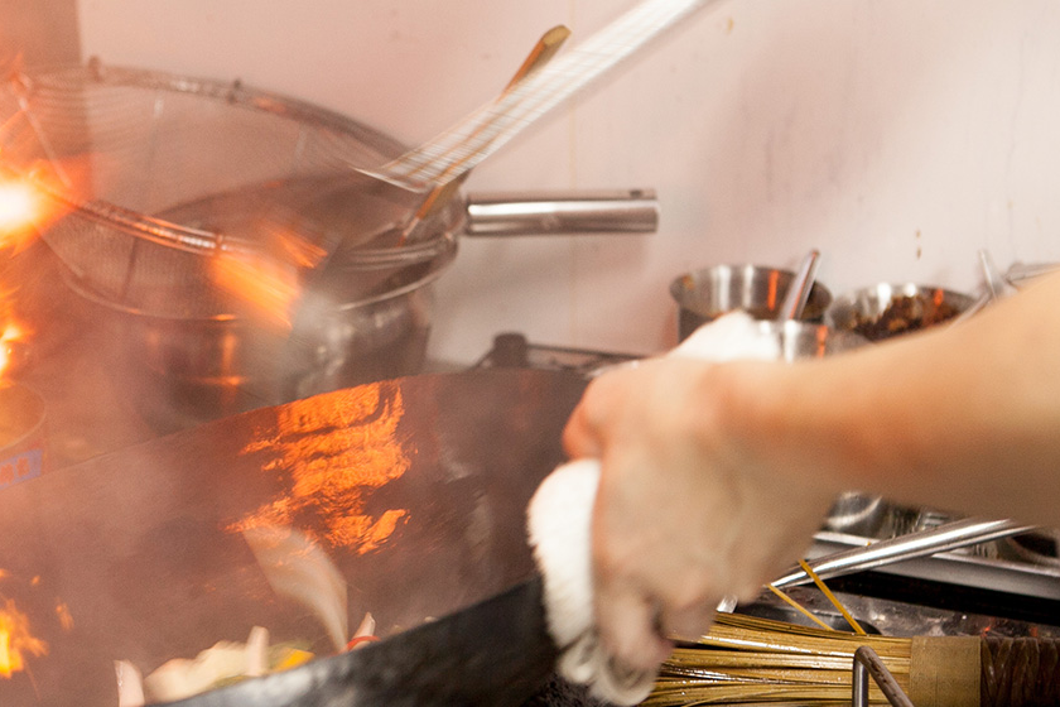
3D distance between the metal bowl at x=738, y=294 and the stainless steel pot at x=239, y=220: 38 centimeters.
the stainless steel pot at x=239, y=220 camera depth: 103 centimeters.
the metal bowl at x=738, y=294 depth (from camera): 103 centimeters.
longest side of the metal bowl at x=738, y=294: 12 centimeters.
